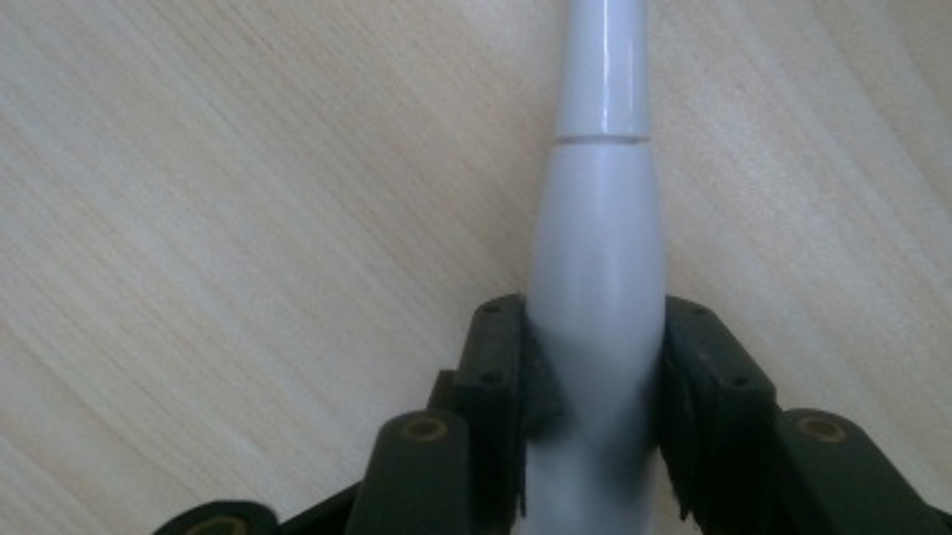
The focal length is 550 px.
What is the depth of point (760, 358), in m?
0.12
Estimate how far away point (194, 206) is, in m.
0.12
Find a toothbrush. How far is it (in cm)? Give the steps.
Pixel: (595, 290)
Endpoints: (529, 301), (663, 302)
Apparent span = √((663 - 529)² + (302 - 301)²) = 134 px
Physical span ≈ 2.1 cm
Distance from the camera = focal length · physical span / apparent span = 550 · 2.1 / 134 = 8.6 cm
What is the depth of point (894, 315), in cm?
11.4
